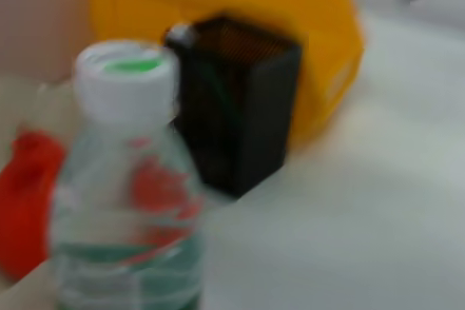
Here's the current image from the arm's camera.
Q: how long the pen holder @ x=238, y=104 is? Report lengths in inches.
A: It measures roughly 5.1 in.
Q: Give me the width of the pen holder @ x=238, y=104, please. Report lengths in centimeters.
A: It measures about 8.5 cm.
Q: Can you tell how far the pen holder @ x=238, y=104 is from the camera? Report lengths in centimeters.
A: Roughly 41.7 cm from the viewpoint.
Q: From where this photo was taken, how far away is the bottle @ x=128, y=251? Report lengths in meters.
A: The depth is 0.223 m.
